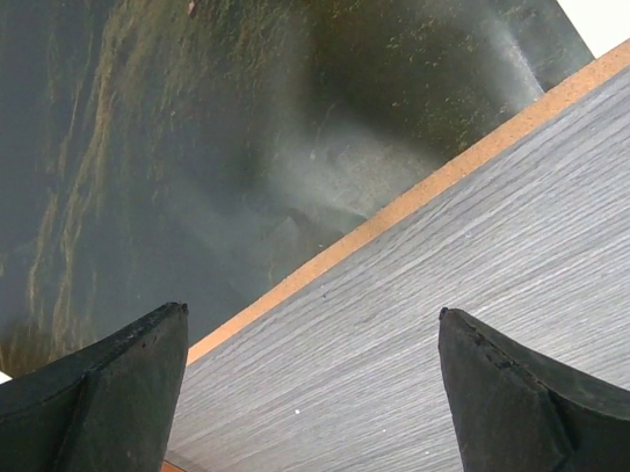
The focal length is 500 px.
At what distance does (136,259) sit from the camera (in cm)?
19.3

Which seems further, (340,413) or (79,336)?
(340,413)

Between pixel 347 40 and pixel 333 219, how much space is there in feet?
0.195

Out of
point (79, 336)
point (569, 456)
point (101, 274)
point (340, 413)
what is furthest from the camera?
point (340, 413)

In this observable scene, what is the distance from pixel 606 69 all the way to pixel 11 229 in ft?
0.671

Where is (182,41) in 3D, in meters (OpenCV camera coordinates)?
(-0.036, -0.054, 0.140)

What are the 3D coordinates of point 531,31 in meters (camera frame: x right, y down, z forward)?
(0.055, -0.051, 0.127)

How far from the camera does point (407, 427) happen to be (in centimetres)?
25.0

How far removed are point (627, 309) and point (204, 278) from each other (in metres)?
0.162

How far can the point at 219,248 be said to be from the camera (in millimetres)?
185

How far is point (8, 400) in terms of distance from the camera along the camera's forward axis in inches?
2.96

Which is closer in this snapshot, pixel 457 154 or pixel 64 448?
pixel 64 448

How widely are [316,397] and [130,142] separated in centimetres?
14.8

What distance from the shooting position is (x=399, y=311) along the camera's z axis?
0.656ft

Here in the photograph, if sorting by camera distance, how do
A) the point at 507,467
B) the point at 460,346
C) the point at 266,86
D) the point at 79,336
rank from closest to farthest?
the point at 507,467
the point at 460,346
the point at 266,86
the point at 79,336

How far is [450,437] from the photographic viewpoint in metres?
0.252

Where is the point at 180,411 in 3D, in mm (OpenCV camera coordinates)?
(-71, 93, 262)

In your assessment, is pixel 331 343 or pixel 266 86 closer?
pixel 266 86

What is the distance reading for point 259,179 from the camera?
165 millimetres

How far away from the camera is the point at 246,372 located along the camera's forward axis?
0.236 metres

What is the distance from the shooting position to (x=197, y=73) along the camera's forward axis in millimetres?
145

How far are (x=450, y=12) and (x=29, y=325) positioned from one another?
213 mm

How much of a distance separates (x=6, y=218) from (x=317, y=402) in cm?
15.7
